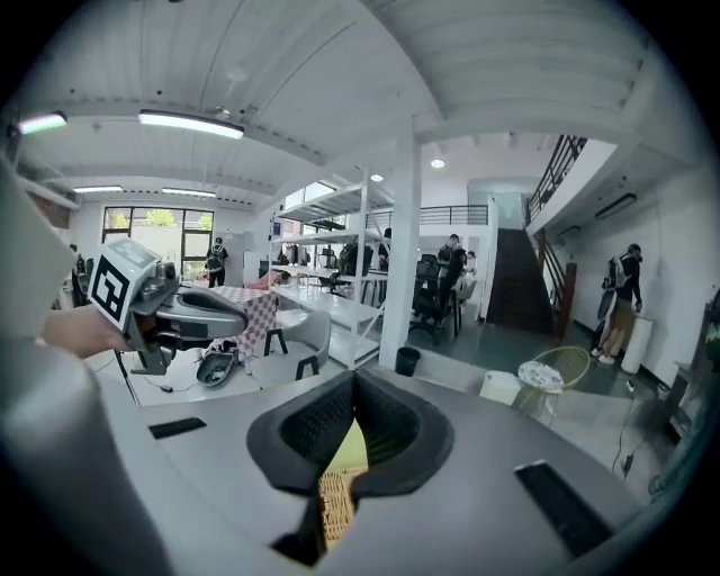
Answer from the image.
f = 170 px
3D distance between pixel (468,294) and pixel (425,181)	647 centimetres
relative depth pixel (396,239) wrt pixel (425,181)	-471 centimetres
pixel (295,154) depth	202 centimetres
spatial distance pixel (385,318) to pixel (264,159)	321 centimetres
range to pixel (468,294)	207 centimetres
